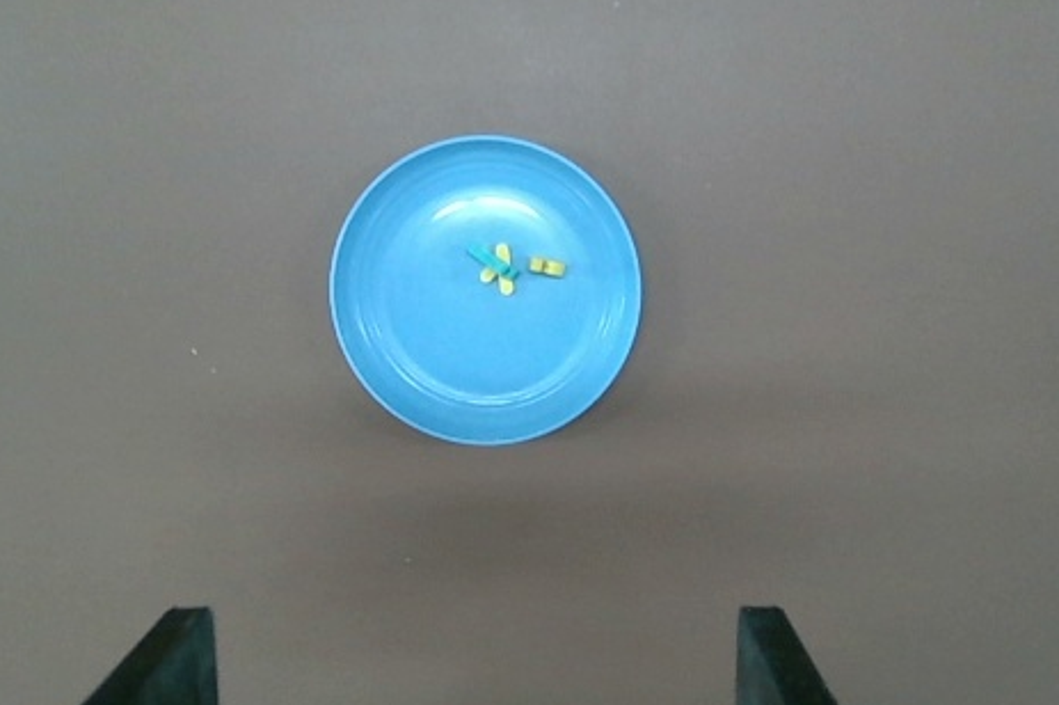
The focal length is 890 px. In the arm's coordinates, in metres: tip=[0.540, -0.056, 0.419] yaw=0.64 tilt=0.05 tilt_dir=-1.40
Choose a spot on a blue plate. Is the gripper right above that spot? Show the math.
Blue plate: pixel (470, 362)
Where the gripper would land: (536, 299)
Offset right in the image ≈ -0.044 m
Offset up in the image ≈ -0.041 m
Image right, in the arm's axes = (cos(yaw), sin(yaw)) = (cos(0.64), sin(0.64)) = (0.802, 0.597)
Image up, in the arm's axes = (-sin(yaw), cos(yaw)) = (-0.597, 0.802)
Move = offset right × image right + offset up × image up = -0.044 × (0.802, 0.597) + (-0.041) × (-0.597, 0.802) = (-0.011, -0.059) m
New position = tip + move = (0.540, -0.056) + (-0.011, -0.059) = (0.529, -0.115) m
Length of the move = √((-0.011)² + (-0.059)²) = 0.060 m
Lined up (within 0.02 m)? 0.060 ≥ 0.02, so no
